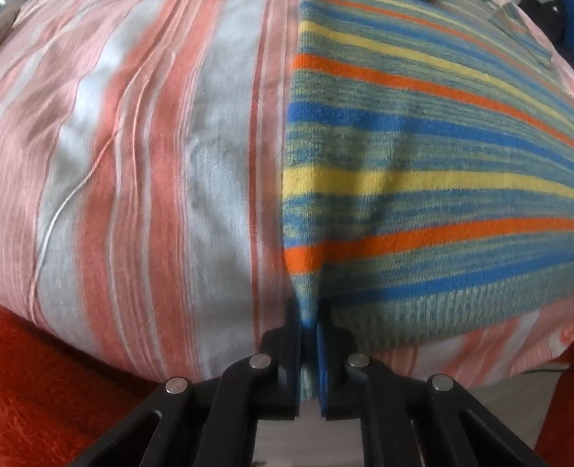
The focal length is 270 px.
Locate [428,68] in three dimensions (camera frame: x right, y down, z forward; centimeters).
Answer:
(7.3, -8.8, 10.8)

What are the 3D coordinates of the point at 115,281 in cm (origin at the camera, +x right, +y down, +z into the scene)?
(-6.7, 1.8, 8.8)

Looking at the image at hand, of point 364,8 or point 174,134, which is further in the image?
point 364,8

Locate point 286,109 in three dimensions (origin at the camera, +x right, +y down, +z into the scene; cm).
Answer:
(-0.1, -4.9, 9.9)

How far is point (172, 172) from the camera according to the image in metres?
0.094

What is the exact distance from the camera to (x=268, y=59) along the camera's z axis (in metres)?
0.108

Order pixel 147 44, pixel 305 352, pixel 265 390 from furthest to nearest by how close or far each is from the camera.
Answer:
pixel 147 44 > pixel 305 352 > pixel 265 390

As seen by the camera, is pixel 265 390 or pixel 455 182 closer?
pixel 265 390

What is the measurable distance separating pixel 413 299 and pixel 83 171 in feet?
0.474

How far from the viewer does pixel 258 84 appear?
10.4cm

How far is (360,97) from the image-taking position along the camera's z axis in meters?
0.099

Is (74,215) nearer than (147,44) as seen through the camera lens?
Yes

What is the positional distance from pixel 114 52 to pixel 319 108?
0.430ft

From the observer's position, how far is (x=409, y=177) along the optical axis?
9.7cm

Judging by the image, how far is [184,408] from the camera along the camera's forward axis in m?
0.055

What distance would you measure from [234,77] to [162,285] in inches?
3.60

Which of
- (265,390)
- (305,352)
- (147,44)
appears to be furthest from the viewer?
(147,44)

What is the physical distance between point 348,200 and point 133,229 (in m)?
0.081

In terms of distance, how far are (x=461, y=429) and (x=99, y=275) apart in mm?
128

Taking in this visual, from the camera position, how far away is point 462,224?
3.73 inches

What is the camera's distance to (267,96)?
0.102 meters

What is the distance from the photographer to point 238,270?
9.4 cm

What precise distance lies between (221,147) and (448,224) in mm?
94
